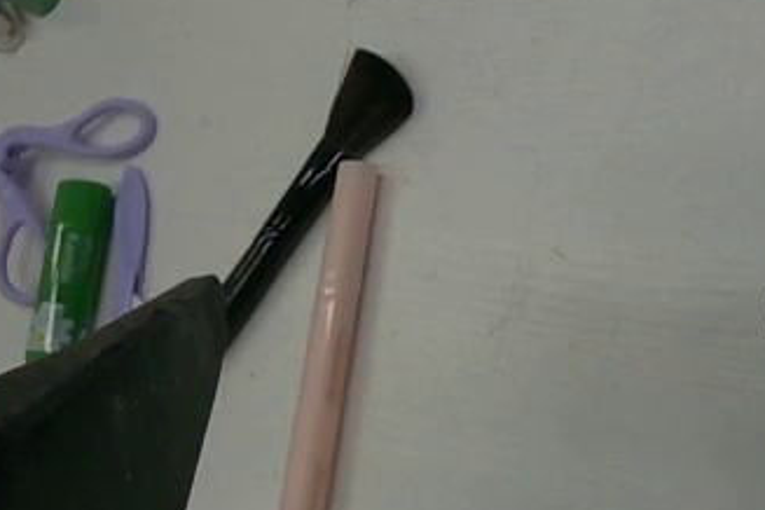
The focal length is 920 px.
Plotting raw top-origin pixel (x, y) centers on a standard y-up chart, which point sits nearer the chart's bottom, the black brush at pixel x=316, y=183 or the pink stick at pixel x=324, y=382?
The black brush
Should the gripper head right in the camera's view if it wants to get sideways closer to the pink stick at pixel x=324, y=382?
No
